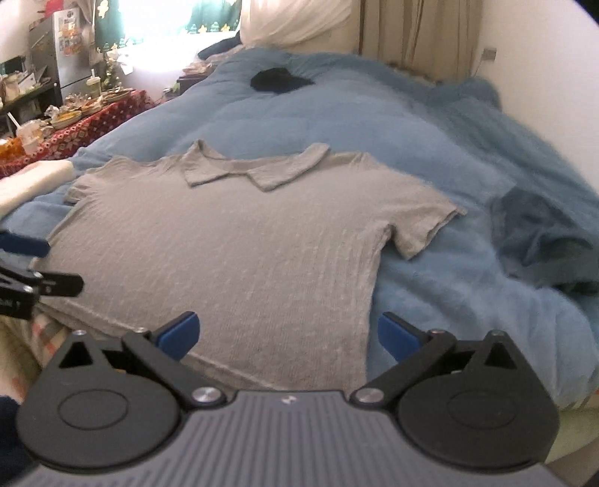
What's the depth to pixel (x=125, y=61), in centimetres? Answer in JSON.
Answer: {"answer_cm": 204.3}
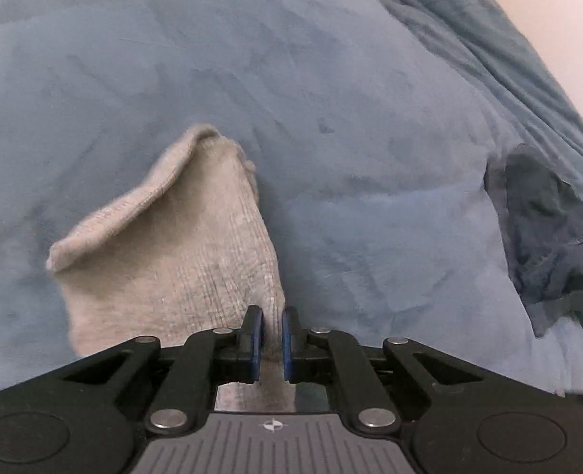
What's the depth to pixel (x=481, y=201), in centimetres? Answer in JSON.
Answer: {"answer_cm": 32.8}
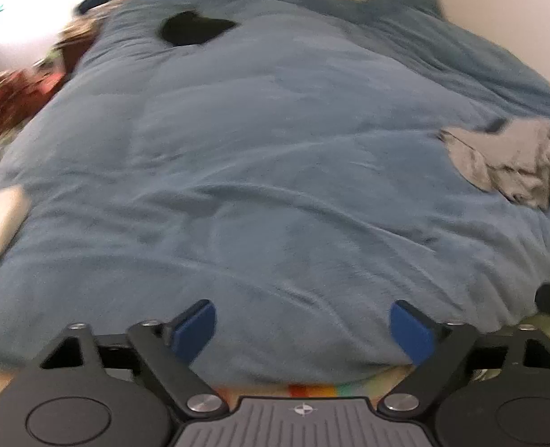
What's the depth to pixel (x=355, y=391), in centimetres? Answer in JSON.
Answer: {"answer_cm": 29.7}
